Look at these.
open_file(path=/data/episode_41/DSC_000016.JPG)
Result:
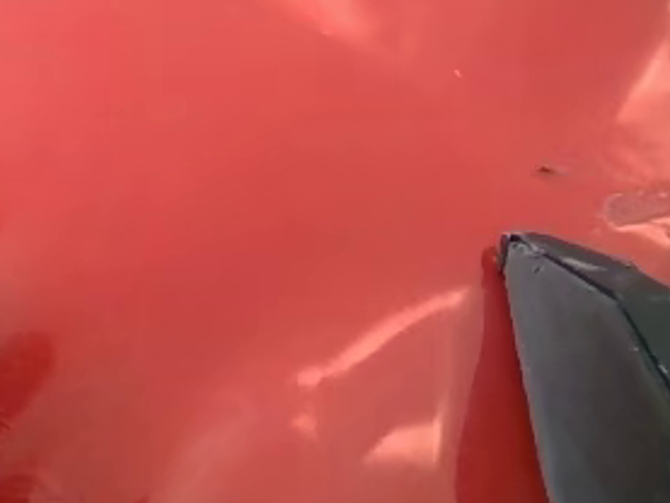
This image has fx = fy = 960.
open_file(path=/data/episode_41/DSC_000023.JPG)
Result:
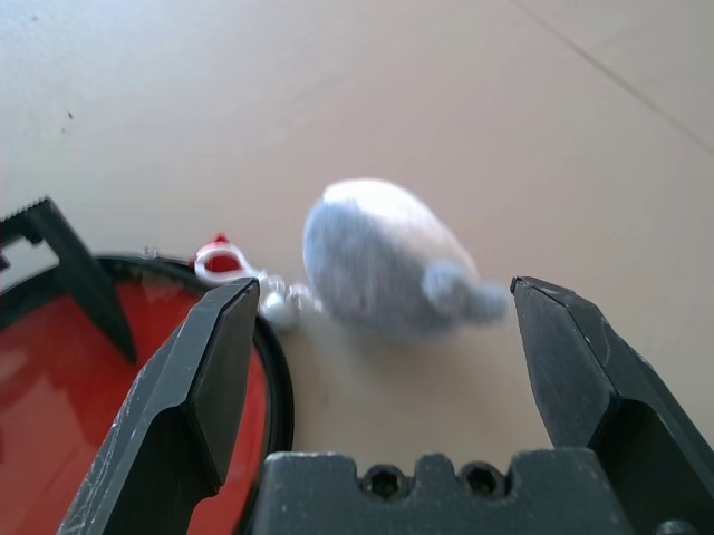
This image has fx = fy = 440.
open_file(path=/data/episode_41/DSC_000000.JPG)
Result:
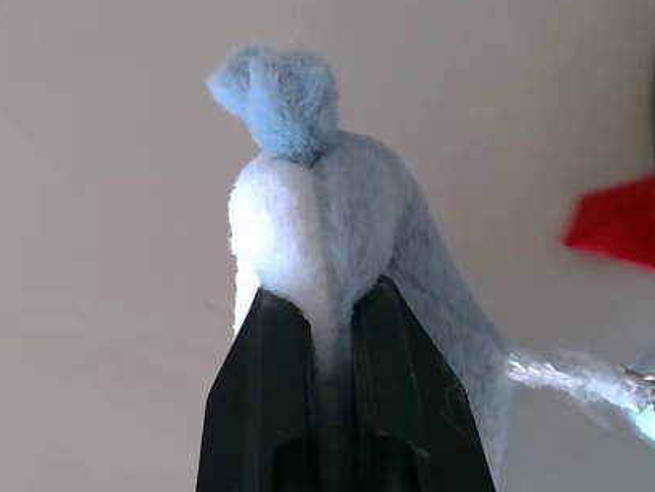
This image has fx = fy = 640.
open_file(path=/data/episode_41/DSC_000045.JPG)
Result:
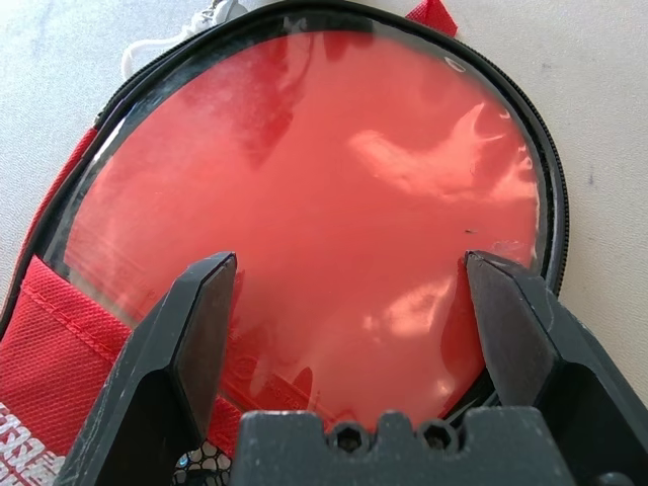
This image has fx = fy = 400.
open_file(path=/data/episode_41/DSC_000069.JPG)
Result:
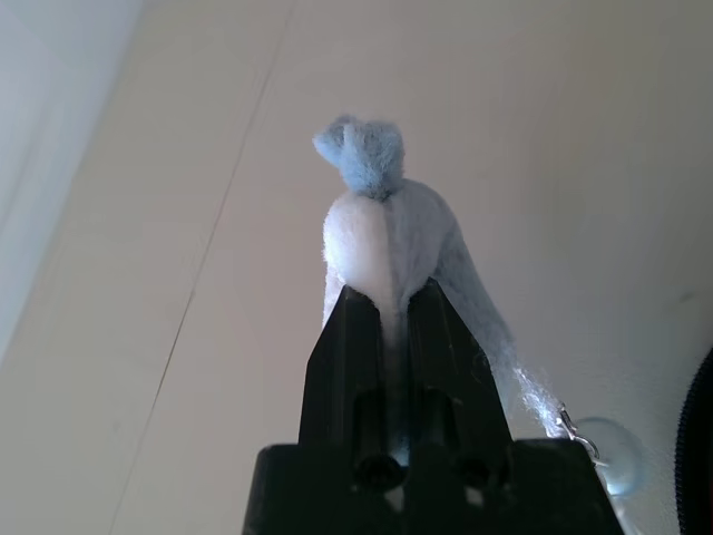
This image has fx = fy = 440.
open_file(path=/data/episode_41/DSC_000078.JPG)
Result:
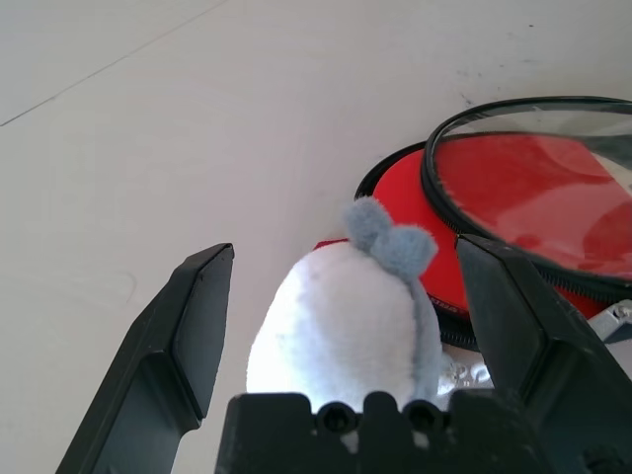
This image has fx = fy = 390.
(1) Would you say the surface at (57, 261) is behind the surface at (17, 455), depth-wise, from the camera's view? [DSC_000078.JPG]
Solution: yep
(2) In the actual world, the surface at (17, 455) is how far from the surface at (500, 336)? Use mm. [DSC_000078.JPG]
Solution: It's about 213 mm.
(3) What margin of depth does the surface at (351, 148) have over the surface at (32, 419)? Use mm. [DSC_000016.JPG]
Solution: Looks like 22 mm.
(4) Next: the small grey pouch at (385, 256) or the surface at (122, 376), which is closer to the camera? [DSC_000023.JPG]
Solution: Should be the small grey pouch at (385, 256).
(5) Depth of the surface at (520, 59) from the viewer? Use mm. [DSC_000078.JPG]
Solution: About 442 mm.
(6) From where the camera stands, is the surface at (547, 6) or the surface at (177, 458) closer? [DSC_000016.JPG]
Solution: That would be the surface at (177, 458).
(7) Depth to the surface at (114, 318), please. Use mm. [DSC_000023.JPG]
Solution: Roughly 201 mm.
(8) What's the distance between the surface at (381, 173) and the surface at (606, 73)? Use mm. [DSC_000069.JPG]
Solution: I get 140 mm.
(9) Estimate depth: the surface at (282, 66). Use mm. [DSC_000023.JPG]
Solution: I'd estimate 346 mm.
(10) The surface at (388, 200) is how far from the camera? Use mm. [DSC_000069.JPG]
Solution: Looks like 118 mm.
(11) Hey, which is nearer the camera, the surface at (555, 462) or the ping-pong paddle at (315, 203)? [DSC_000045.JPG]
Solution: The surface at (555, 462) is closest.
